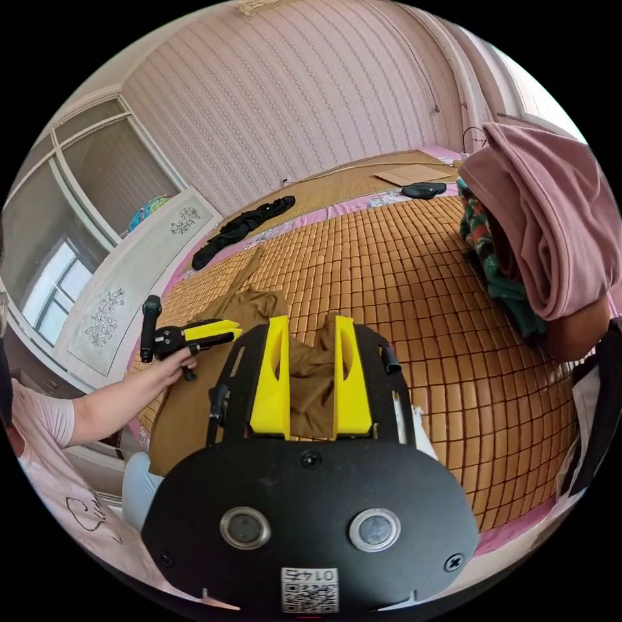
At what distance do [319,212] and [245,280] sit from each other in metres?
0.449

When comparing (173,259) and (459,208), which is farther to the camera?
(173,259)

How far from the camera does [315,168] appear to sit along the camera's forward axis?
50.26 inches

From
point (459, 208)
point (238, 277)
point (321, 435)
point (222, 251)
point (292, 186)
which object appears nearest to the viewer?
point (321, 435)

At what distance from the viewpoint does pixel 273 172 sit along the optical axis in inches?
51.66

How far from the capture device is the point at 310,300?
43.1 cm

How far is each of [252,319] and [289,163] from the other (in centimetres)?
155.4

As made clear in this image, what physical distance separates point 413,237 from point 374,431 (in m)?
0.505

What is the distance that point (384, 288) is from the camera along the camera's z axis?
36.5 cm

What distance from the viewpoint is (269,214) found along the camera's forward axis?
96.0cm

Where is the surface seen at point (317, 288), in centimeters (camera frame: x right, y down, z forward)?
(1.5, -6.9, 44.2)

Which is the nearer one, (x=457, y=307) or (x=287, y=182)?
(x=457, y=307)

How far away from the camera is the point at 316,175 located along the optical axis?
1234 mm

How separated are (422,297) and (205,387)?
535 millimetres

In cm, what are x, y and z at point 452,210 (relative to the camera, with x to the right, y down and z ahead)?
(43.7, -33.0, 40.2)

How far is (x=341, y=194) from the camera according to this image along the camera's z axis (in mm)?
778

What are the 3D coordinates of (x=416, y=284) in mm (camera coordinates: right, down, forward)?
(216, -67, 335)

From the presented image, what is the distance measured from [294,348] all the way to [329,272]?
219 millimetres

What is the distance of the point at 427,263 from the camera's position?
0.350 meters

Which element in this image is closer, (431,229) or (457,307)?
(457,307)

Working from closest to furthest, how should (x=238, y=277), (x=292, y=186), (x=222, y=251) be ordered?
(x=238, y=277) < (x=222, y=251) < (x=292, y=186)

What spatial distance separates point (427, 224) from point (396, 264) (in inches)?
7.65

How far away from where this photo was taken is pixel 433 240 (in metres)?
0.377
